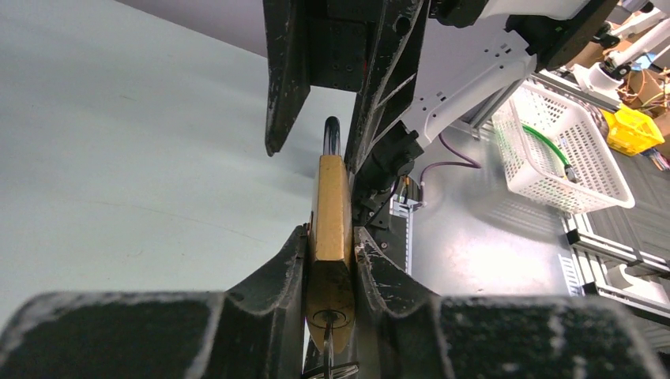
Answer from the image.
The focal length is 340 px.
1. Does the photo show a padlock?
yep
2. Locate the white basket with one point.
(565, 151)
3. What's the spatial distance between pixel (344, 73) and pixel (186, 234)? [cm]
35.2 centimetres
